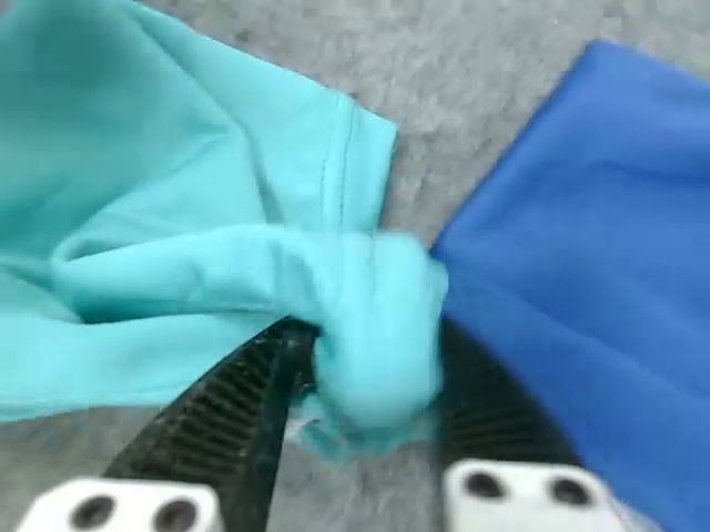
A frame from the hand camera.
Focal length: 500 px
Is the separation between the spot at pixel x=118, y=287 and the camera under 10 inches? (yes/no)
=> Yes
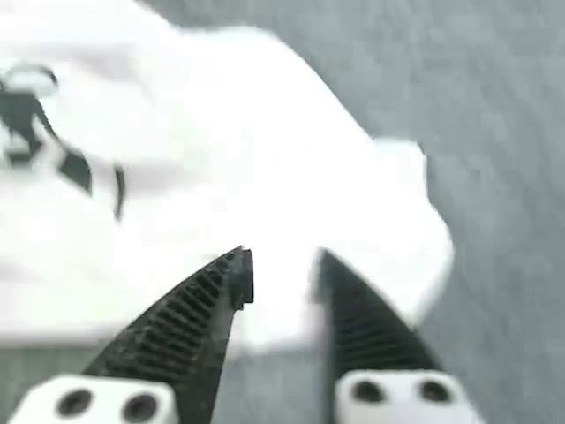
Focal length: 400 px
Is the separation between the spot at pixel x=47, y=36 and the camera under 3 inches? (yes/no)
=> No
